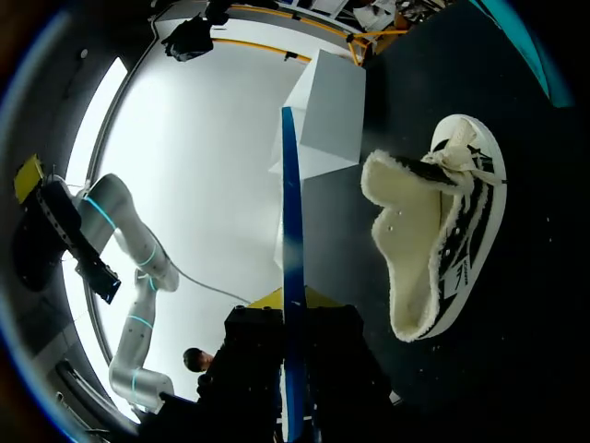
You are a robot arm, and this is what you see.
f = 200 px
Depth order question: does the surface at (312, 246) come after the surface at (271, 240) going away from the camera?
[1] Yes
[2] No
2
Estimate depth: the surface at (240, 240).
[1] 4.9ft
[2] 2.2ft
[3] 3.3ft
[4] 1.5ft
1
distance from camera to the surface at (246, 139)?
[1] 4.8ft
[2] 20.2ft
[3] 9.8ft
1
